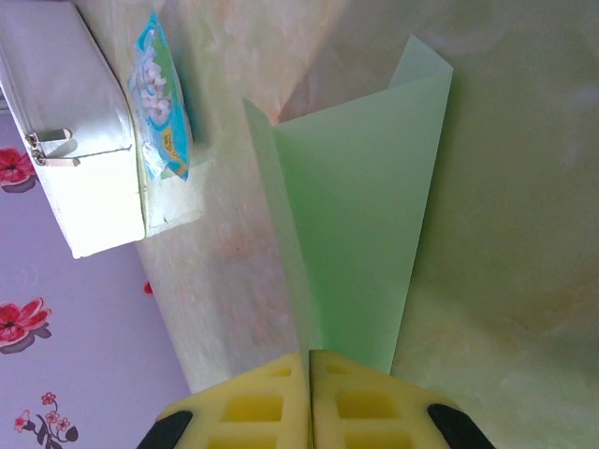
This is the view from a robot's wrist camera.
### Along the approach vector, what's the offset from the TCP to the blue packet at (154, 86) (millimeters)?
about 164 millimeters

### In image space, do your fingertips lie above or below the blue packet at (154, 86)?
below

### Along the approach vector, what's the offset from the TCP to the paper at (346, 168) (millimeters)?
about 37 millimeters

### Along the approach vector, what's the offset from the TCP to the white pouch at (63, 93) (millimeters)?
about 289 millimeters

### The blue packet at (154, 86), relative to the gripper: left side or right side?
left

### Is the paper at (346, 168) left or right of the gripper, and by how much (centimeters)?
1.2 centimeters right

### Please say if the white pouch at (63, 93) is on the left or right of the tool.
left

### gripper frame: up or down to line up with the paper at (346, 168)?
up

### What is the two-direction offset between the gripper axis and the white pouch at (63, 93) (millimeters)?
226 millimeters left, 43 millimeters up

